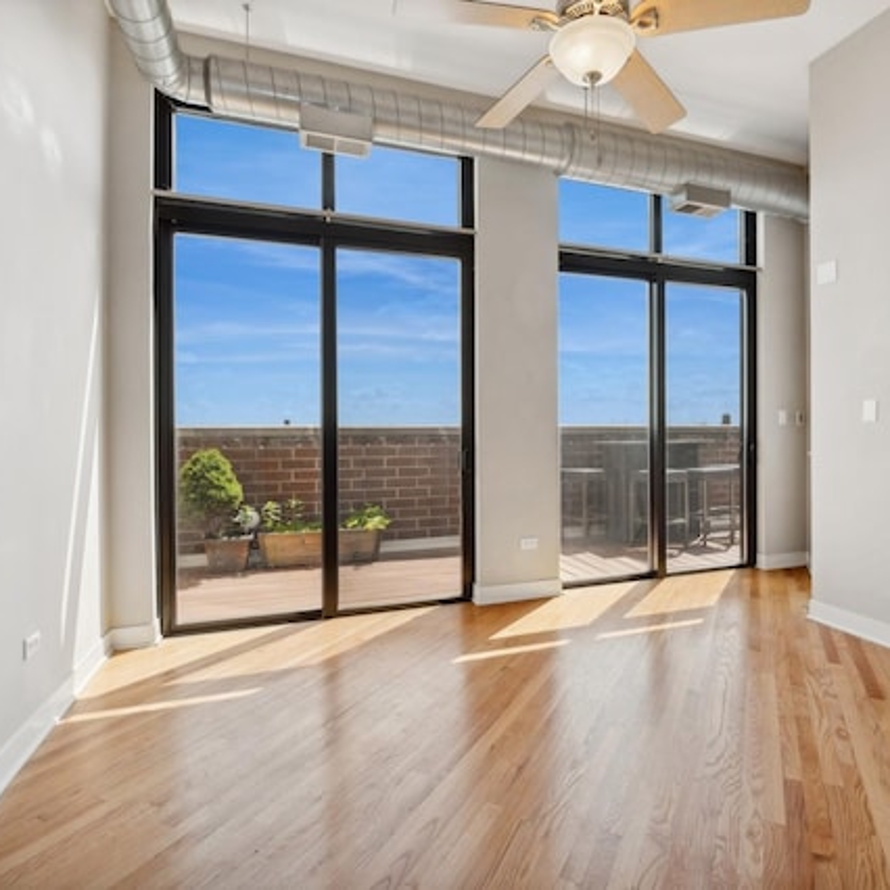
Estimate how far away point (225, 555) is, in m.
3.865
